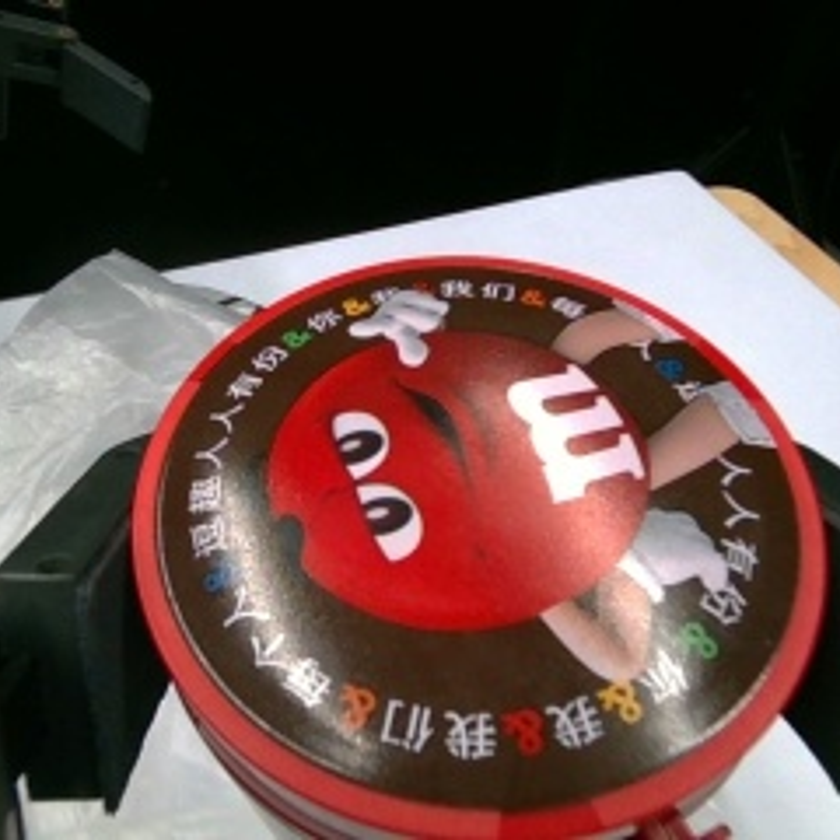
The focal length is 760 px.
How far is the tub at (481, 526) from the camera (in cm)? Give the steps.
Real size ≈ 5.4 cm
Edges: (138, 547), (820, 547)
Size in pixels = 820 - 138 = 682 px
Distance from the camera = focal length * real size / size in pixels = 760 * 5.4 / 682 = 6.0 cm
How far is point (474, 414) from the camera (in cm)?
6.6
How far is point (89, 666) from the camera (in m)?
0.06
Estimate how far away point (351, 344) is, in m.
0.07
